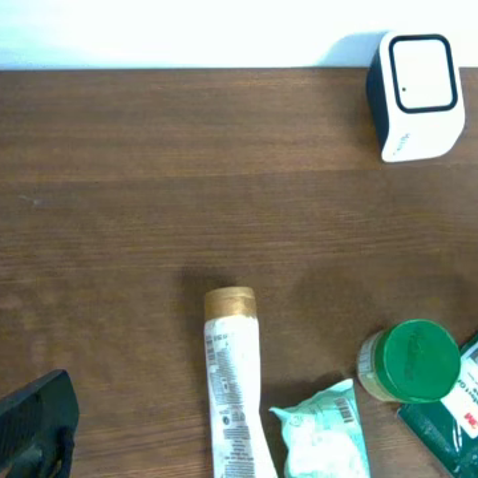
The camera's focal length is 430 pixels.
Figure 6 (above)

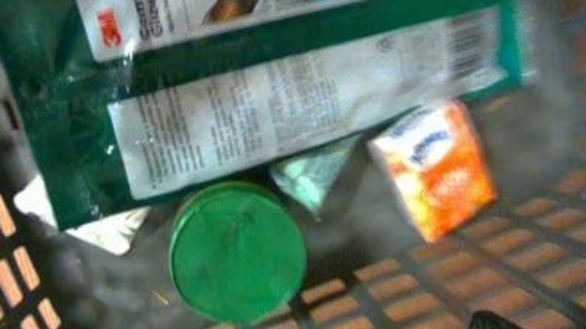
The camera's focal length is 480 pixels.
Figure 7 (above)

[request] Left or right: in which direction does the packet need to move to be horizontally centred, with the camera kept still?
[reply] left
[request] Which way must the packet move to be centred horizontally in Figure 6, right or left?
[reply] left
